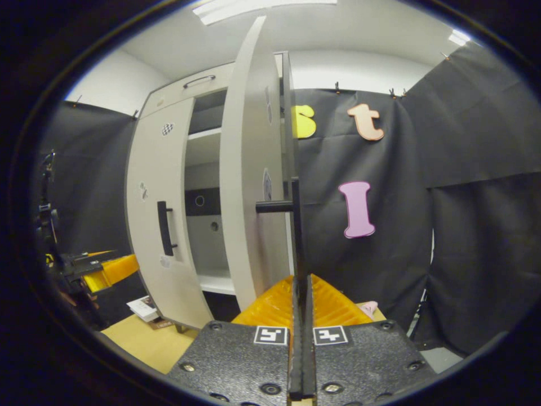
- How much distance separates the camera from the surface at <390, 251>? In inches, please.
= 30.4
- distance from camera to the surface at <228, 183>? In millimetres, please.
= 113
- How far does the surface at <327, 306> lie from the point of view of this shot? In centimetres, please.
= 8.5
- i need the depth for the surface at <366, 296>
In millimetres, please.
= 799
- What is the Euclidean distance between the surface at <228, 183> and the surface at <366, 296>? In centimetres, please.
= 108.2
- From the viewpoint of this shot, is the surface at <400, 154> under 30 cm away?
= No
